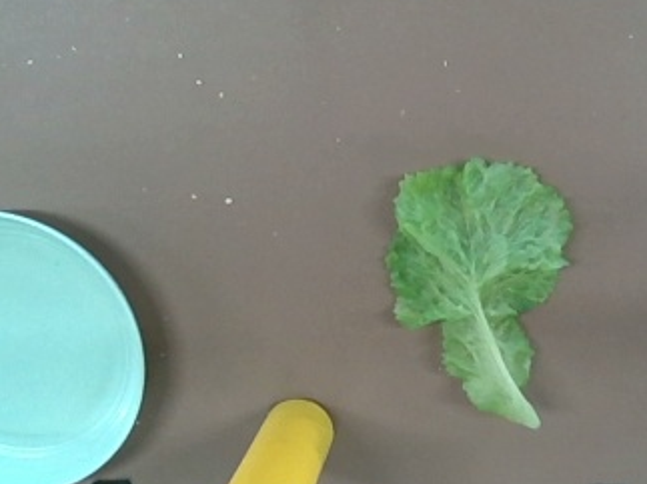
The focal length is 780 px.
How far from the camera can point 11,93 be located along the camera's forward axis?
51.8cm

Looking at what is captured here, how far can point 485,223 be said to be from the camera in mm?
469

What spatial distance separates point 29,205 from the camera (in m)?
0.534

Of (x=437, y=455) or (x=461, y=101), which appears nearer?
(x=461, y=101)

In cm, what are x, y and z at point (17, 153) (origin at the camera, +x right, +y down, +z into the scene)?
(-19.7, -5.8, 52.8)

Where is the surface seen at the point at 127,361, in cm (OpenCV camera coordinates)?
(-12.8, 7.9, 53.6)

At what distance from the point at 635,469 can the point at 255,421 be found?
0.261 metres

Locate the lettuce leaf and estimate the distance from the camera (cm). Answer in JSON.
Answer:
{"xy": [473, 267], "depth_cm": 47.1}

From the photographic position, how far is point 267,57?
484 millimetres

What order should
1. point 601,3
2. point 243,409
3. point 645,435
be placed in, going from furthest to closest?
1. point 243,409
2. point 645,435
3. point 601,3

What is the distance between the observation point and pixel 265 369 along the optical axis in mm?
534

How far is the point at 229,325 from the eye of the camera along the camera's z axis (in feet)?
1.740

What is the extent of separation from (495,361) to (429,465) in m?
0.104

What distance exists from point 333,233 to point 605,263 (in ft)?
0.575

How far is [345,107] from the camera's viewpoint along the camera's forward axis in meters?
0.483

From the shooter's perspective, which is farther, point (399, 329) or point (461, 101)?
point (399, 329)

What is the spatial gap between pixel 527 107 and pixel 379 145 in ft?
0.311

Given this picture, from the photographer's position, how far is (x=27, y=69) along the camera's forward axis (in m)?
0.512
